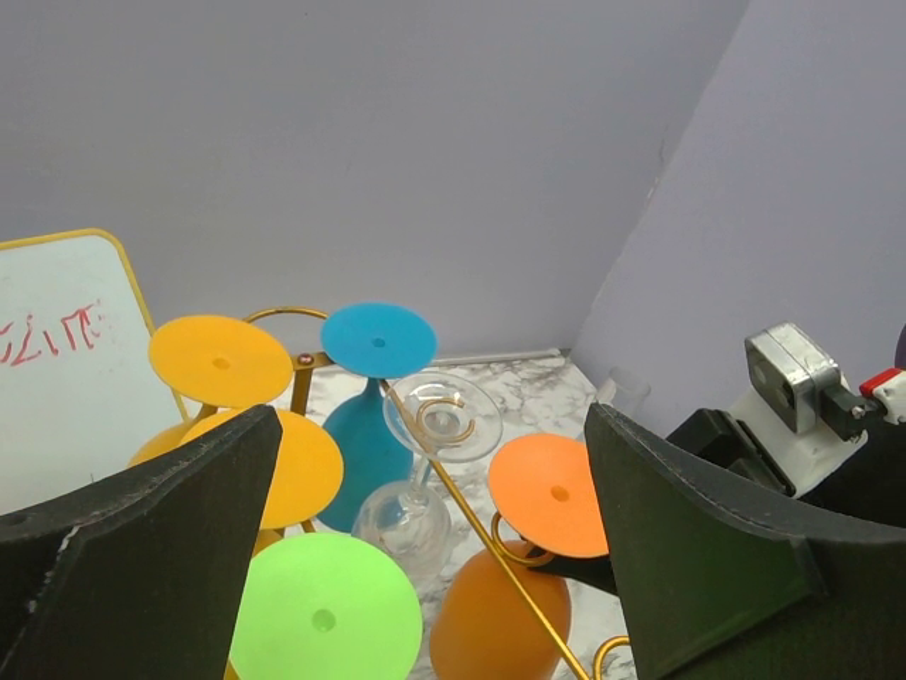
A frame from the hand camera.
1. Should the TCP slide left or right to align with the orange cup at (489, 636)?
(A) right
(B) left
A
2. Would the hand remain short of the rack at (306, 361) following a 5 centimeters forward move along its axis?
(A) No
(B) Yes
B
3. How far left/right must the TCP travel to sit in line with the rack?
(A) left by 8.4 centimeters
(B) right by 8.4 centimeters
A
